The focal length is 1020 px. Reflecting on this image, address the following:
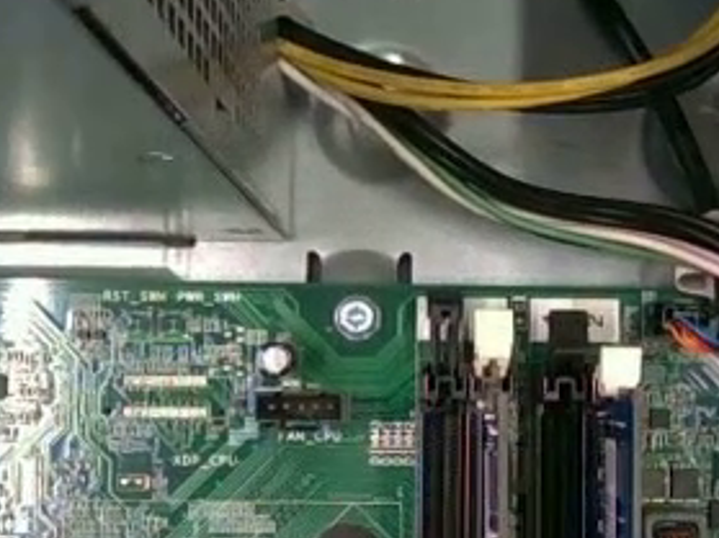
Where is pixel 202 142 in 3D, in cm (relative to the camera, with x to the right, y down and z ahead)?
(-1.8, -1.4, 12.0)

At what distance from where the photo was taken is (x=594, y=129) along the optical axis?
0.641 ft

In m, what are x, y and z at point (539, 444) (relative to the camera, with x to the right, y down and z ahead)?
(0.030, 0.029, 0.165)

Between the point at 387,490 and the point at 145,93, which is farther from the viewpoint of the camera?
the point at 387,490

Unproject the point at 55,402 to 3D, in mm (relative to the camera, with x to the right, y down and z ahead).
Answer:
(-55, 24, 188)

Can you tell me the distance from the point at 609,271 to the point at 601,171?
2.0cm

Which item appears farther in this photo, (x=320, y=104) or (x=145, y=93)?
(x=320, y=104)

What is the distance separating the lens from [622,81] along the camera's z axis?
0.159 m

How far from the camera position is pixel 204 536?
0.602 ft

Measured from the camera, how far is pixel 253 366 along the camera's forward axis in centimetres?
18.7

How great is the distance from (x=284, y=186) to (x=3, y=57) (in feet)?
0.330

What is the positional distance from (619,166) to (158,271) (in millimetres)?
89

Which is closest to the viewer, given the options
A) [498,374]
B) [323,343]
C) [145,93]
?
[145,93]

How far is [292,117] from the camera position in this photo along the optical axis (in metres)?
0.197

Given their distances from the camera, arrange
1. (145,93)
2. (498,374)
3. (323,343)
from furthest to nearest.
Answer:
(323,343)
(498,374)
(145,93)

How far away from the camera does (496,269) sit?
0.192 m

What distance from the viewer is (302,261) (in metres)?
0.196

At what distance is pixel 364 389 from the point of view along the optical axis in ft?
0.608

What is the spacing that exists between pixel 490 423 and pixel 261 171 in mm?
54

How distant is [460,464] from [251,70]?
6.8 cm

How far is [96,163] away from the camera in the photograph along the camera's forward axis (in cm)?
13.1
